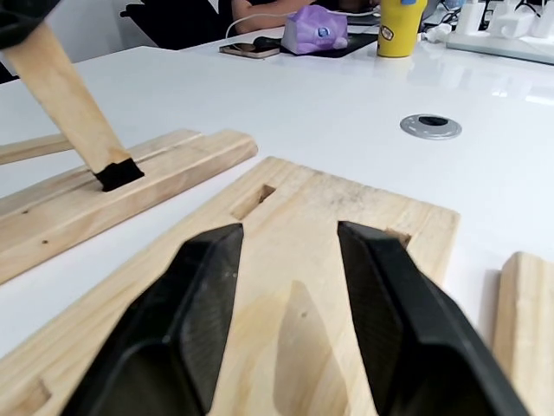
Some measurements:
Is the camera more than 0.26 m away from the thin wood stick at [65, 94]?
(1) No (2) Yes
(1) No

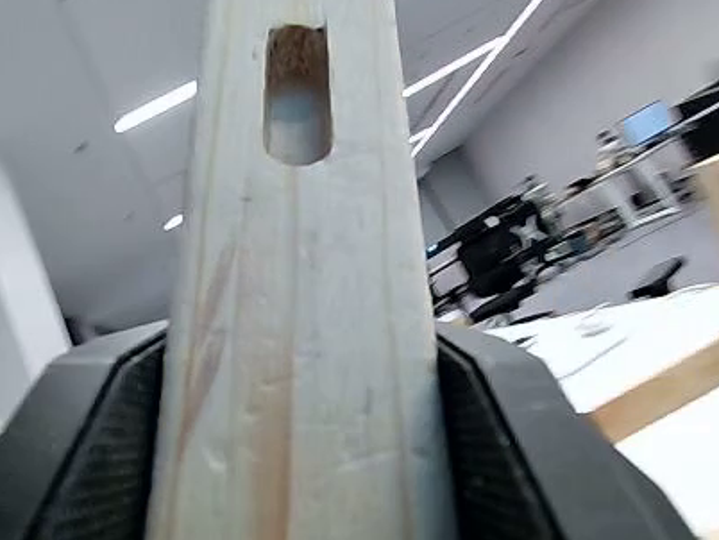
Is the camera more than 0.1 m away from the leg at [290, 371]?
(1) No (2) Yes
(1) No

